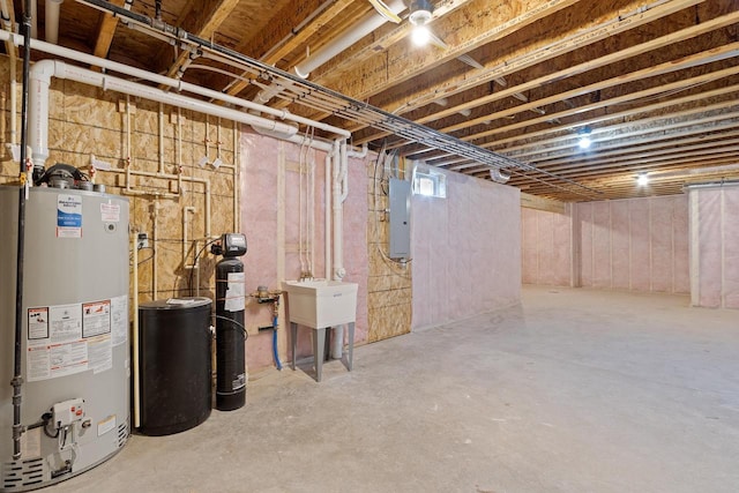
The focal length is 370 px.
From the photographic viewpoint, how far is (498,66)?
2652 mm

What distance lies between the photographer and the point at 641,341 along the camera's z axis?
4484 mm

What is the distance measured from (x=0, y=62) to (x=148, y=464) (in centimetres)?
259

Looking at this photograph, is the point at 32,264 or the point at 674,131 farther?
the point at 674,131

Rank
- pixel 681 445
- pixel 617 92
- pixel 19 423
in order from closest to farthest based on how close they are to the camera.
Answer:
pixel 19 423 → pixel 681 445 → pixel 617 92

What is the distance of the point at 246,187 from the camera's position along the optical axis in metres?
3.35

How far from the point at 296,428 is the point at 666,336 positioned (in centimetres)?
486

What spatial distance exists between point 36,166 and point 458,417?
303cm

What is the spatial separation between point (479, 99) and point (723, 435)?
2.87m

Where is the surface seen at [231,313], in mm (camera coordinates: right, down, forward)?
(-1009, 490, 2709)

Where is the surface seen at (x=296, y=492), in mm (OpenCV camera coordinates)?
(-353, 1183, 1782)

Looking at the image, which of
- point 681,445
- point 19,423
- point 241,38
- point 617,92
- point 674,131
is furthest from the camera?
point 674,131

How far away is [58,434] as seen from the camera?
1.83m

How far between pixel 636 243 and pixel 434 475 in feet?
31.7

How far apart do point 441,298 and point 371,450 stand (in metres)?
3.58

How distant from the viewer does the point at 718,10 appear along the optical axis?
6.83 ft

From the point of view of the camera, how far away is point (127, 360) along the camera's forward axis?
2176 millimetres

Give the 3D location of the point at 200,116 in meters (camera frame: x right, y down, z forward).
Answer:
(-1.41, -1.09, 3.09)

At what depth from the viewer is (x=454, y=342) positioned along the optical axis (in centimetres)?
452

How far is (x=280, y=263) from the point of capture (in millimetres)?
3592

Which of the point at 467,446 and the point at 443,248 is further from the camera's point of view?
the point at 443,248

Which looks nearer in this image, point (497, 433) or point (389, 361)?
point (497, 433)

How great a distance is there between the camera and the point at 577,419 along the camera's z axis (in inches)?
98.8
